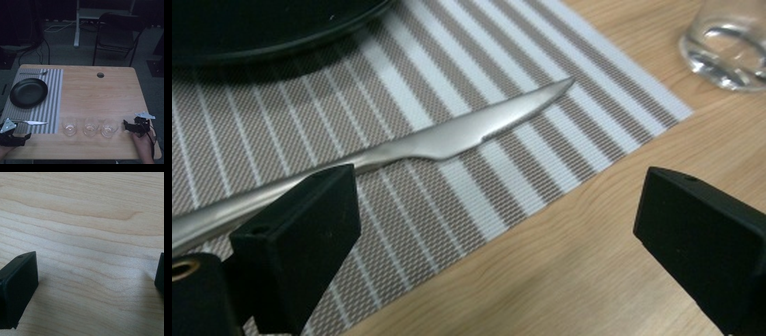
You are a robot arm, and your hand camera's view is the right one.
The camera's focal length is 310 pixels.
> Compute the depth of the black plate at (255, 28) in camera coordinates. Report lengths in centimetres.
~18.1 cm
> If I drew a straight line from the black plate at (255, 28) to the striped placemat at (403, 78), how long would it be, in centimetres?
~9.5 cm
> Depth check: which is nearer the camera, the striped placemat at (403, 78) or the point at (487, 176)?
the point at (487, 176)
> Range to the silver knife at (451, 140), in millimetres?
~155 mm
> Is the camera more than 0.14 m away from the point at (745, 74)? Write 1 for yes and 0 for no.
1
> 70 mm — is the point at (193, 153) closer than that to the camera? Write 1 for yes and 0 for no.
0
